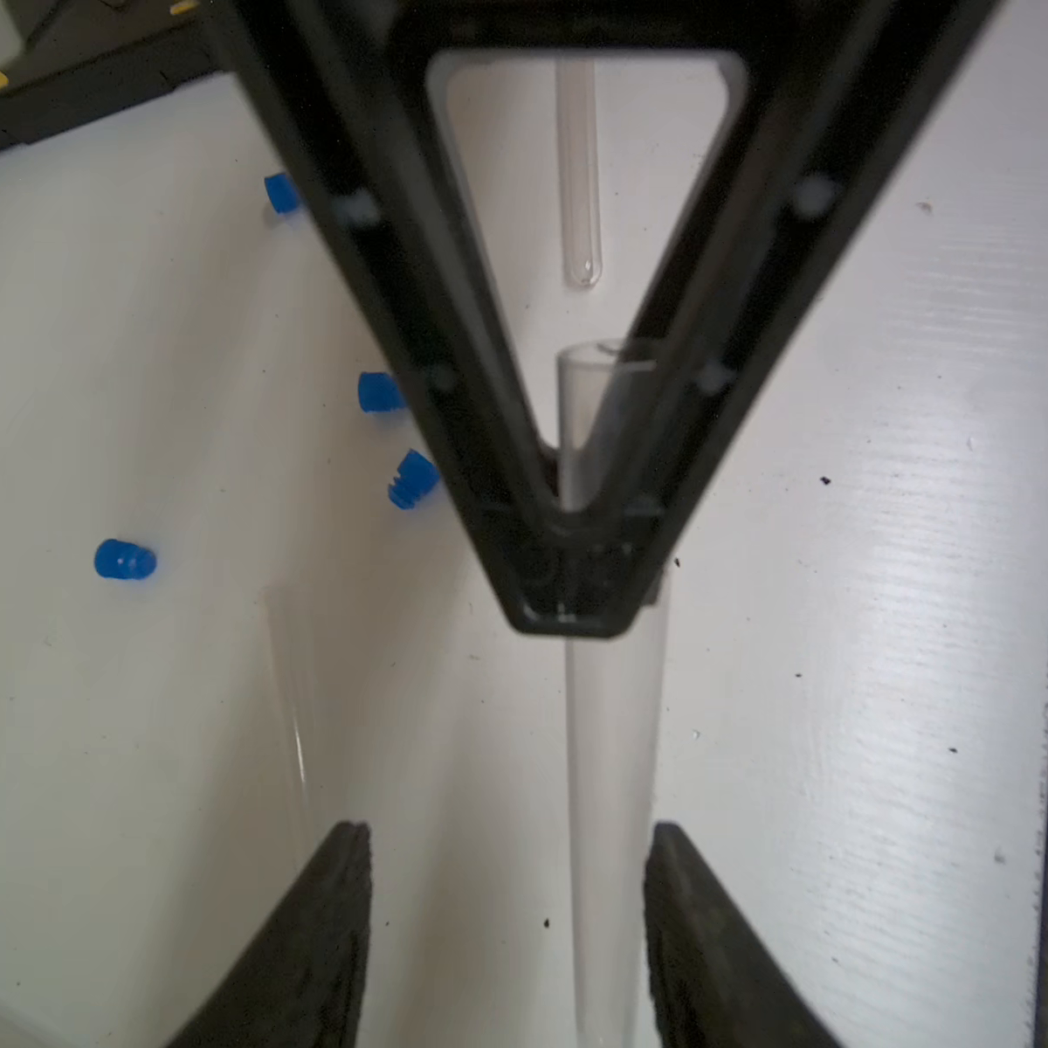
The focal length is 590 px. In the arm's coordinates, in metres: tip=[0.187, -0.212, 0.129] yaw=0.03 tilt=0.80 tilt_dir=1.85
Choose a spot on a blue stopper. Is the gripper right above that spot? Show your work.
Blue stopper: pixel (121, 558)
Going straight down, the gripper lands at: (591, 782)
Gap right in the image ~ -0.199 m
Gap up in the image ~ 0.083 m
Image right, in the arm's axes = (cos(yaw), sin(yaw)) = (cos(0.03), sin(0.03)) = (1.000, 0.030)
Image up, in the arm's axes = (-sin(yaw), cos(yaw)) = (-0.030, 1.000)
Move = gap right * image right + gap up * image up = -0.199 * (1.000, 0.030) + 0.083 * (-0.030, 1.000) = (-0.201, 0.077) m
Goal = tip + move = (0.187, -0.212) + (-0.201, 0.077) = (-0.014, -0.135) m
Length of the move = sqrt((-0.201)**2 + 0.077**2) = 0.215 m
Lined up (within 0.02 m)? 0.215 >= 0.02, so no
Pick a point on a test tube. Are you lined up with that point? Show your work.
Test tube: pixel (570, 158)
Going straight down, the gripper lands at: (591, 782)
Gap right in the image ~ 0.004 m
Gap up in the image ~ 0.244 m
Image right, in the arm's axes = (cos(yaw), sin(yaw)) = (cos(0.03), sin(0.03)) = (1.000, 0.030)
Image up, in the arm's axes = (-sin(yaw), cos(yaw)) = (-0.030, 1.000)
Move = gap right * image right + gap up * image up = 0.004 * (1.000, 0.030) + 0.244 * (-0.030, 1.000) = (-0.003, 0.244) m
Goal = tip + move = (0.187, -0.212) + (-0.003, 0.244) = (0.184, 0.032) m
Length of the move = sqrt((-0.003)**2 + 0.244**2) = 0.244 m
Lined up (within 0.02 m)? 0.244 >= 0.02, so no
